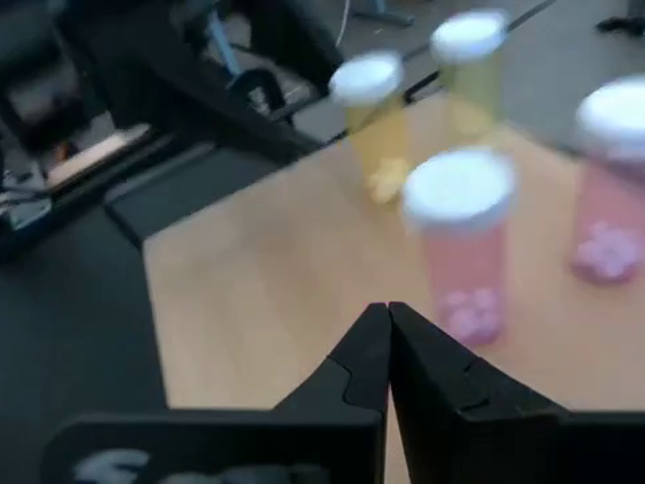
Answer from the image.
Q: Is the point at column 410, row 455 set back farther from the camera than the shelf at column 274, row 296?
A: no
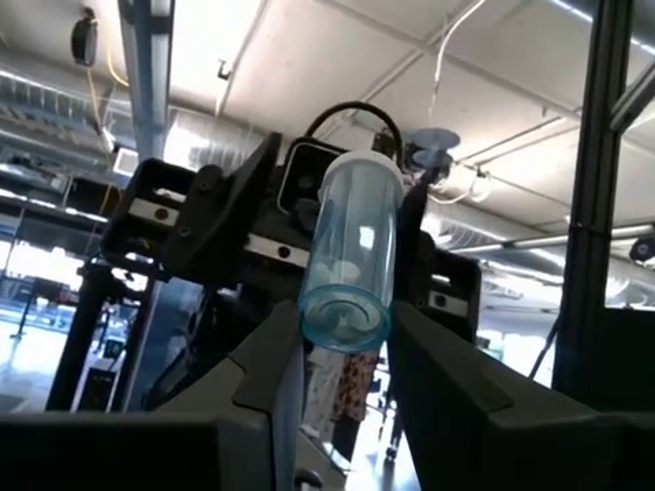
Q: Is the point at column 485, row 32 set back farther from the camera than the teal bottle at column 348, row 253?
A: yes
